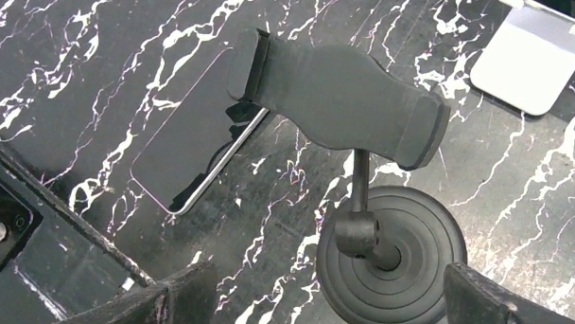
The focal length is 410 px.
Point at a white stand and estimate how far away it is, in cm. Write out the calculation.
Pixel: (531, 57)
Endpoints: (491, 40), (571, 76)
Size in pixels = sqrt((571 - 491)^2 + (76 - 40)^2) = 88 px
True size ≈ 6.6 cm
Distance from the camera = focal length * true size / size in pixels = 410 * 6.6 / 88 = 30.8 cm
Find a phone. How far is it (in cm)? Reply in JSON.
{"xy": [208, 127], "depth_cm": 35.8}
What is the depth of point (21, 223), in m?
0.378
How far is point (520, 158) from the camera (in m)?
0.308
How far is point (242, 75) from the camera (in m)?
0.148
